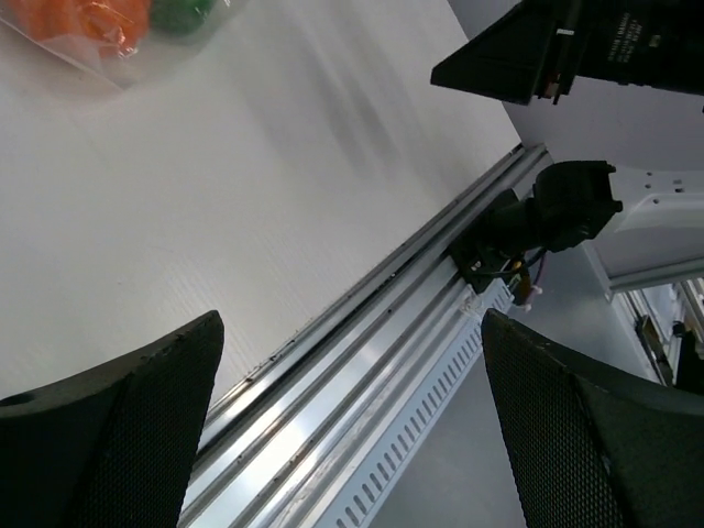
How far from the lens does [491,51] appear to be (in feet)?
0.991

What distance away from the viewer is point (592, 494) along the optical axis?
3.20 inches

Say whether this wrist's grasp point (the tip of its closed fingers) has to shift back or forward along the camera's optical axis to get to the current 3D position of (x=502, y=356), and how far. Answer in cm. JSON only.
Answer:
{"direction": "back", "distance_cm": 1.9}

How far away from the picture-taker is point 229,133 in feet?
1.134

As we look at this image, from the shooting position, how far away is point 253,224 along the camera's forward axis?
1.116 ft

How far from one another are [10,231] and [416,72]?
1.582 ft

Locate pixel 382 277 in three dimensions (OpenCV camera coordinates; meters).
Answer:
(0.026, 0.010, 0.420)

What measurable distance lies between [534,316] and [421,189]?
24.4cm

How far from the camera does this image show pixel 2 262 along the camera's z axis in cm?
23.1

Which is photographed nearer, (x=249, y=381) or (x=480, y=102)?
(x=249, y=381)

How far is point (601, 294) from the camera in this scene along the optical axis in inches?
29.88

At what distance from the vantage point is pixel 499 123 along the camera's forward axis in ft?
2.235

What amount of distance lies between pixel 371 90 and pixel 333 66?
54 millimetres

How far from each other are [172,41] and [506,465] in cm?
51.7

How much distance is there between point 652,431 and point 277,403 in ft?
0.917

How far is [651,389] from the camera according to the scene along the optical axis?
3.20 inches

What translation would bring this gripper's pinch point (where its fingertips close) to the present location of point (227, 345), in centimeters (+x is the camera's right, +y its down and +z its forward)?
(-8.9, 3.7, 15.2)

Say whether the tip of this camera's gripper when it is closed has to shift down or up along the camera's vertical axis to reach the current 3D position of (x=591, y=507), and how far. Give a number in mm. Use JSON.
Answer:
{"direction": "down", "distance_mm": 29}

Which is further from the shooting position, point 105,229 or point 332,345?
point 332,345

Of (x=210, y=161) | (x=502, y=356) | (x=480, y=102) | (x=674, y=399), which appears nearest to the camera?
(x=674, y=399)

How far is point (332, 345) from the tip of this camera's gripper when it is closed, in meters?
0.217

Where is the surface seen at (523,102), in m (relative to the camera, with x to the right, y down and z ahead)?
(0.121, -0.119, 0.310)

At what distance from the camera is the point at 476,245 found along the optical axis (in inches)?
20.43

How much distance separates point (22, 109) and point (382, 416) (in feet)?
1.107

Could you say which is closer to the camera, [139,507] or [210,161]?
[139,507]

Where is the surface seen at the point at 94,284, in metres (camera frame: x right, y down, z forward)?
(-0.158, 0.010, 0.257)

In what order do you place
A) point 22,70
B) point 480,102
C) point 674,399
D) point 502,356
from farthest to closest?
point 480,102 → point 22,70 → point 502,356 → point 674,399
